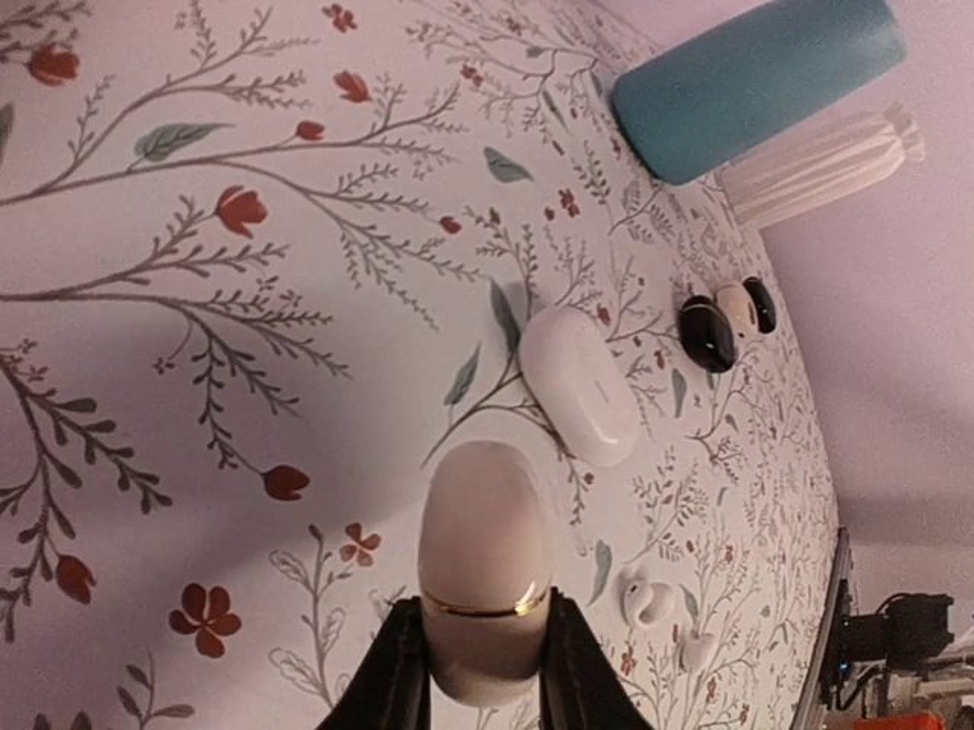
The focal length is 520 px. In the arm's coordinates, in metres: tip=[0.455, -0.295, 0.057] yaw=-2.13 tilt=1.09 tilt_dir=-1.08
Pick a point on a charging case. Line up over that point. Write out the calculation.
Charging case: pixel (579, 385)
Spot straight below the gripper: (365, 606)
Error right in the picture ≈ 0.066 m
Error up in the picture ≈ 0.074 m
Picture right, in the arm's axes = (cos(yaw), sin(yaw)) = (cos(-2.13), sin(-2.13)) = (-0.531, -0.848)
Picture up, in the arm's axes = (-sin(yaw), cos(yaw)) = (0.848, -0.531)
Move = error right * picture right + error up * picture up = 0.066 * (-0.531, -0.848) + 0.074 * (0.848, -0.531) = (0.028, -0.095) m
Target = tip + move = (0.455, -0.295) + (0.028, -0.095) = (0.483, -0.390) m
Distance to move = sqrt(0.028^2 + (-0.095)^2) = 0.099 m
Lined up to begin with (within 0.02 m)? 0.099 >= 0.02, so no
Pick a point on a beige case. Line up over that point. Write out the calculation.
Beige case: pixel (484, 571)
Spot straight below the gripper: (365, 606)
Error right in the picture ≈ -0.017 m (as if seen from straight overhead; perspective puts the point's pixel right of the landing spot)
Error up in the picture ≈ 0.009 m
Picture right, in the arm's axes = (cos(yaw), sin(yaw)) = (cos(-2.13), sin(-2.13)) = (-0.531, -0.848)
Picture up, in the arm's axes = (-sin(yaw), cos(yaw)) = (0.848, -0.531)
Move = error right * picture right + error up * picture up = -0.017 * (-0.531, -0.848) + 0.009 * (0.848, -0.531) = (0.017, 0.010) m
Target = tip + move = (0.455, -0.295) + (0.017, 0.010) = (0.472, -0.285) m
Distance to move = sqrt(0.017^2 + 0.010^2) = 0.01972 m
Lined up to begin with (within 0.02 m)? 0.01972 < 0.02, so yes
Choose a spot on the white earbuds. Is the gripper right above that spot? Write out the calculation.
White earbuds: pixel (647, 596)
Spot straight below the gripper: (365, 606)
Error right in the picture ≈ 0.129 m
Error up in the picture ≈ -0.002 m
Picture right, in the arm's axes = (cos(yaw), sin(yaw)) = (cos(-2.13), sin(-2.13)) = (-0.531, -0.848)
Picture up, in the arm's axes = (-sin(yaw), cos(yaw)) = (0.848, -0.531)
Move = error right * picture right + error up * picture up = 0.129 * (-0.531, -0.848) + (-0.002) * (0.848, -0.531) = (-0.070, -0.108) m
Target = tip + move = (0.455, -0.295) + (-0.070, -0.108) = (0.385, -0.403) m
Distance to move = sqrt((-0.070)^2 + (-0.108)^2) = 0.129 m
Lined up (within 0.02 m)? 0.129 >= 0.02, so no
